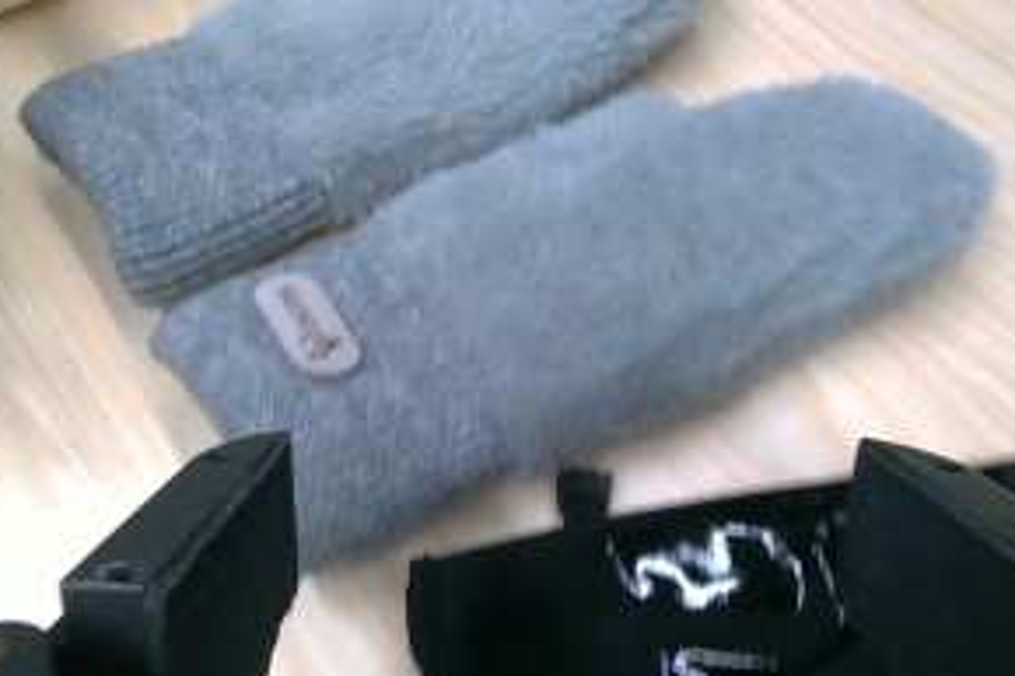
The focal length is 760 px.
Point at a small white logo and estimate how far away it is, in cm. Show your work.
Position in the image: (299, 313)
Edge pixels: (280, 343), (333, 310)
Apparent size = sqrt((333 - 280)^2 + (343 - 310)^2) = 62 px
Physical size ≈ 1.5 cm
Depth = focal length * physical size / apparent size = 760 * 1.5 / 62 = 18.4 cm
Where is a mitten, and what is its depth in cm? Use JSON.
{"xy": [603, 271], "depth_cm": 18.8}
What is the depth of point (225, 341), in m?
0.178
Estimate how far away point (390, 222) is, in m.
0.202
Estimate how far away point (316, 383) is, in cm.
17.1
